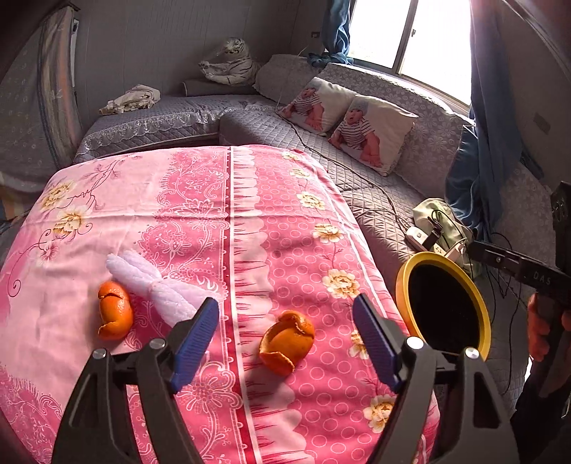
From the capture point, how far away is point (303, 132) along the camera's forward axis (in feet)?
3.570

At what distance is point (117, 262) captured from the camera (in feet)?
0.641

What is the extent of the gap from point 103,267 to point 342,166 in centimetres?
86.5

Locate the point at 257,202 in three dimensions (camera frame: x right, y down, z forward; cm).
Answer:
(-4.6, -6.6, 35.4)

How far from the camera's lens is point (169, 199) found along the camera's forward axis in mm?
331

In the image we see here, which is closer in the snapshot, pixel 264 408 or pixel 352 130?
pixel 264 408

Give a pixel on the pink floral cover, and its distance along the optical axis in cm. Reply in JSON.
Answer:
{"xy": [249, 214], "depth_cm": 33.0}

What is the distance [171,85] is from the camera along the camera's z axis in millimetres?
1459

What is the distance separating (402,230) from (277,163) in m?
0.432

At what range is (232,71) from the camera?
1.552m

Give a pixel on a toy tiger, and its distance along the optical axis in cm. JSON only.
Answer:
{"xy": [232, 66], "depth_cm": 151.6}

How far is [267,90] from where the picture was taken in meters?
1.656

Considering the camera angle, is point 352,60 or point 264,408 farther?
point 352,60

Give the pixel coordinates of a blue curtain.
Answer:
[488, 125]

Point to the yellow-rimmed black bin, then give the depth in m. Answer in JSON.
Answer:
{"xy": [444, 303], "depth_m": 0.396}

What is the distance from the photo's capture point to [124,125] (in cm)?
90.0

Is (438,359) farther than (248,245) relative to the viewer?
No

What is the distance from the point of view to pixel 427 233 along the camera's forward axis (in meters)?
0.599

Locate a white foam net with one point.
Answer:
(156, 285)

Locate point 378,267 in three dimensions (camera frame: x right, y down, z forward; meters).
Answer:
(0.258, 0.067, 0.569)

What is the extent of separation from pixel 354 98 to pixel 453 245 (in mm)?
948

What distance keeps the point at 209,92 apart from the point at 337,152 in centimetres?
140.6
